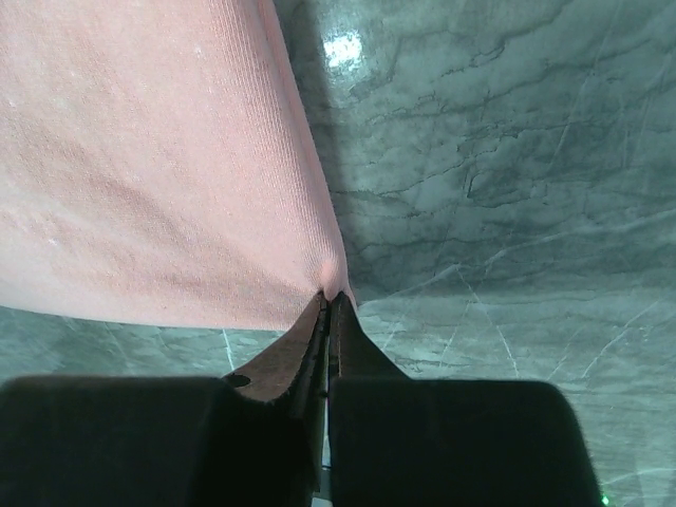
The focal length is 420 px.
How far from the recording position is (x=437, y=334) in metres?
0.157

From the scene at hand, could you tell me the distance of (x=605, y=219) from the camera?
10.1 cm

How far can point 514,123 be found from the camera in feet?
0.291

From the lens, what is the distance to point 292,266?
0.429ft

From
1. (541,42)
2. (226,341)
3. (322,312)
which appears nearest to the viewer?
(541,42)

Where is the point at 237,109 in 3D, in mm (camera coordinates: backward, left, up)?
(-95, 25, 33)

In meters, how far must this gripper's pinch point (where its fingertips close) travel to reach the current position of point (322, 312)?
0.027

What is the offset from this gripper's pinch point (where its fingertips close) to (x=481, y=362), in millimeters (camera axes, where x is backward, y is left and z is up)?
(-16, -59, -26)

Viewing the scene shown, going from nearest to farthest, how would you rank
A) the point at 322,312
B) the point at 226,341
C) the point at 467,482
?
the point at 467,482 < the point at 322,312 < the point at 226,341

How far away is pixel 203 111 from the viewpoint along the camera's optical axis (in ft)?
0.319

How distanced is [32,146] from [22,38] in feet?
0.103

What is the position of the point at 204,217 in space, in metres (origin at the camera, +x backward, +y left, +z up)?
(-0.122, 0.042, 0.010)

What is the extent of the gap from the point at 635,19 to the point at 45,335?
1.109 ft

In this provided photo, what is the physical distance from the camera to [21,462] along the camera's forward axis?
30 mm

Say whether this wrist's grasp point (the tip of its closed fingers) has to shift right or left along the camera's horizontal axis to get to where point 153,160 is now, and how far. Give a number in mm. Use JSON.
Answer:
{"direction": "left", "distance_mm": 46}

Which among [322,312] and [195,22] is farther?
[322,312]

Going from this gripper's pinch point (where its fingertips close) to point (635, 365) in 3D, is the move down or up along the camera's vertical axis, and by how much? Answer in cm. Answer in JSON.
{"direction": "down", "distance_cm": 2.1}

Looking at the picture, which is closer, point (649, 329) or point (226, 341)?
point (649, 329)

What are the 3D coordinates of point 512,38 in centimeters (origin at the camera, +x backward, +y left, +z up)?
(-7.7, -3.1, 4.0)

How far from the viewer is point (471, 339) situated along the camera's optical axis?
154 mm

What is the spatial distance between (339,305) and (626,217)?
0.080m

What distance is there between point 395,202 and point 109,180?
8.2 centimetres

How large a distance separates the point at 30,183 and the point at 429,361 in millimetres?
155

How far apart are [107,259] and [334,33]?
0.363 ft

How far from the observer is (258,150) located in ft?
0.335

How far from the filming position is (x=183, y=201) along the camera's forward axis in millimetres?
119

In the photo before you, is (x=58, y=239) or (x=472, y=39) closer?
(x=472, y=39)
